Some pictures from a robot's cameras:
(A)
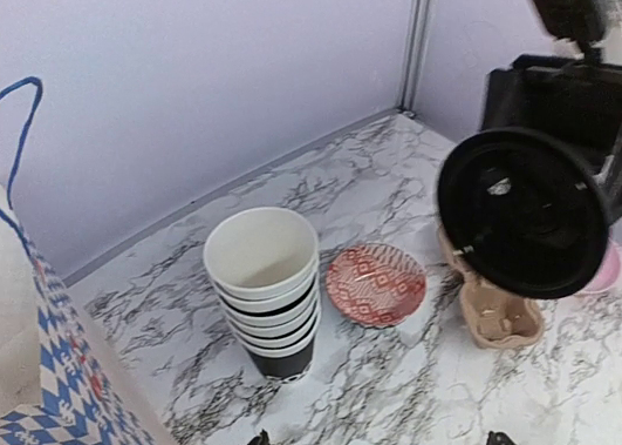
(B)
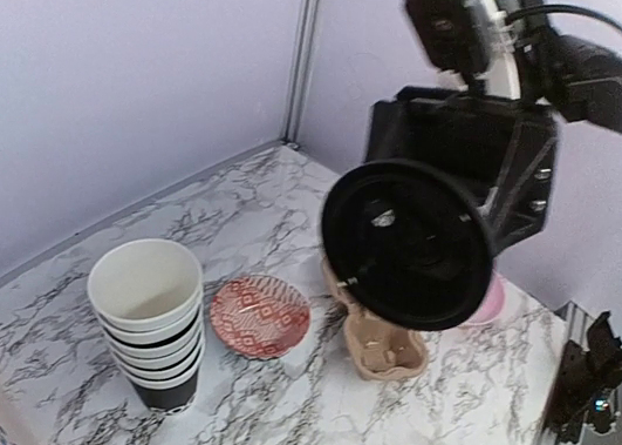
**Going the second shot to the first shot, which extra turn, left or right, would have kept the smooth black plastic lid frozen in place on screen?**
Right

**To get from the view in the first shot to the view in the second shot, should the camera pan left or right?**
Right

